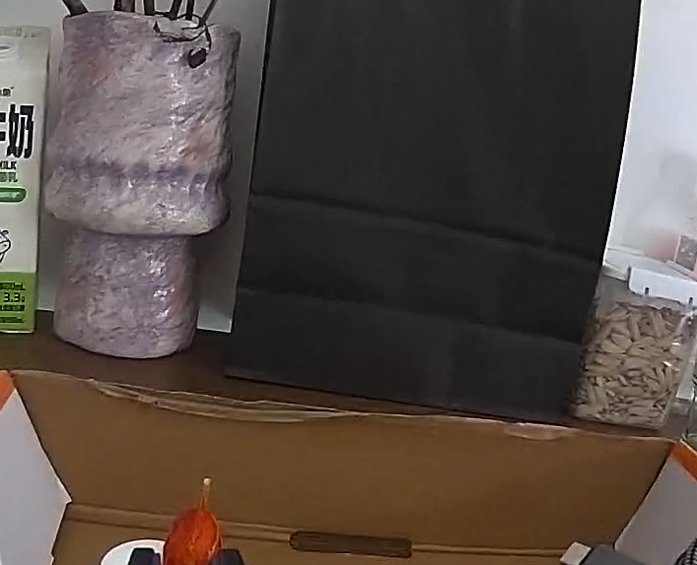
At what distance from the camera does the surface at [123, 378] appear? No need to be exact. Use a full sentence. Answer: Looking through the camera, the surface at [123, 378] is about 19 in away.
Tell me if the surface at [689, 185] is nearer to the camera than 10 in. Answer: nope
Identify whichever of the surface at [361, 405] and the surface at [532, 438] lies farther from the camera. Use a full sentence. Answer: Out of the surface at [361, 405] and the surface at [532, 438], the one further from the camera is the surface at [361, 405].
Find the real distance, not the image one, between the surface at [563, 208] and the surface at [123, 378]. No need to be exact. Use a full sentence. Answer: The surface at [563, 208] and the surface at [123, 378] sit about 13 in from each other.
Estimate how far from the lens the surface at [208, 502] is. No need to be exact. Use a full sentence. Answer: Measured from the camera, the surface at [208, 502] is 12 in away.
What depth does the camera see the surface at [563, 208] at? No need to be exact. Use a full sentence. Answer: The scene depth at the surface at [563, 208] is 20 in.
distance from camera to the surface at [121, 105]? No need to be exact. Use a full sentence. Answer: The photo places the surface at [121, 105] at a depth of 18 in.
